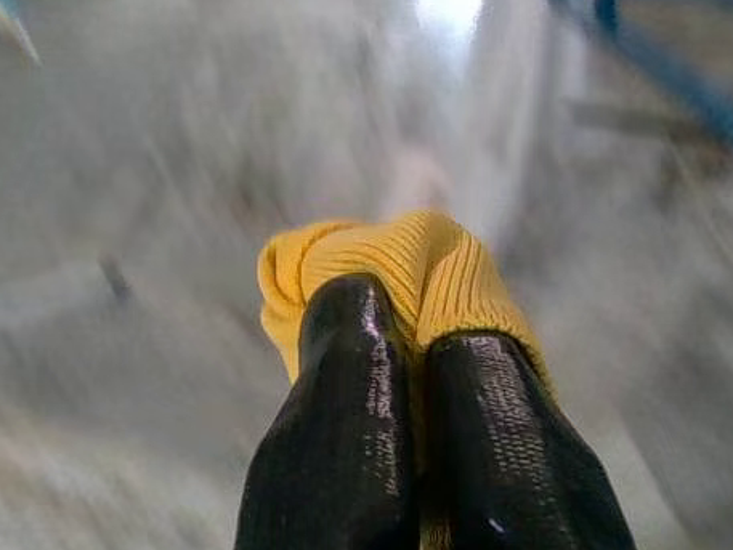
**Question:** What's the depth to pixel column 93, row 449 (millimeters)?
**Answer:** 918 mm

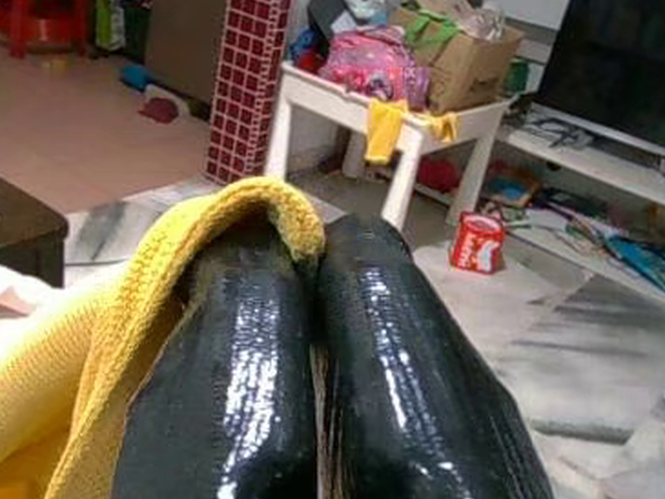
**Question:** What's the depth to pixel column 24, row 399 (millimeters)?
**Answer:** 105 mm

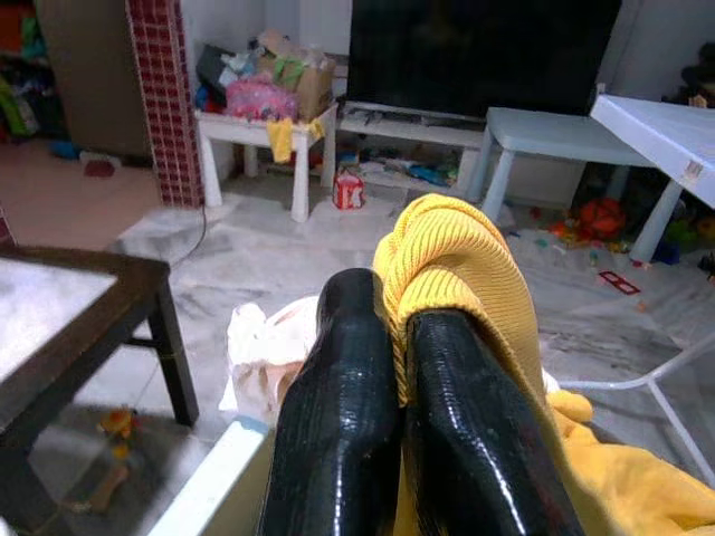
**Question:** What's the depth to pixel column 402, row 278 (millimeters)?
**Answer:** 82 mm

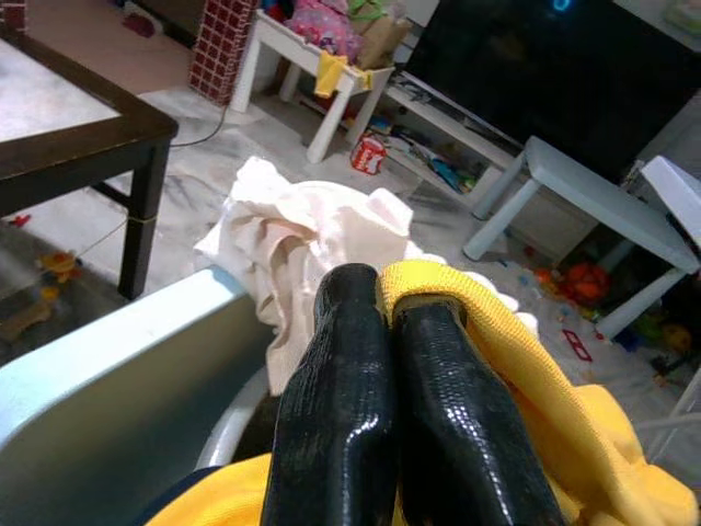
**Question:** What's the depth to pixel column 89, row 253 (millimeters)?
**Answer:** 1026 mm

